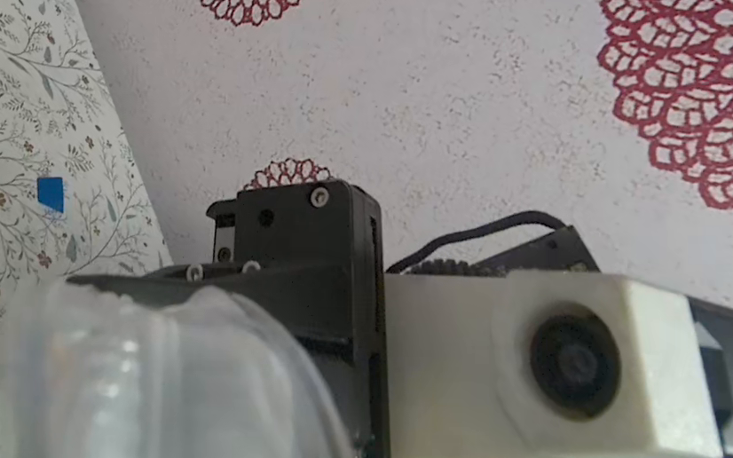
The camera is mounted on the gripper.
Between pixel x=95, y=98 and pixel x=394, y=275, what's the distance (inches)?
Answer:
27.0
How far away does pixel x=638, y=384 sit from the point where this was shot (inches)?
Answer:
5.2
Quick one: depth of pixel x=115, y=14 (inches)?
Answer:
33.7
Which sits further from the lens, pixel x=95, y=98 or pixel x=394, y=275?
Answer:
pixel x=95, y=98
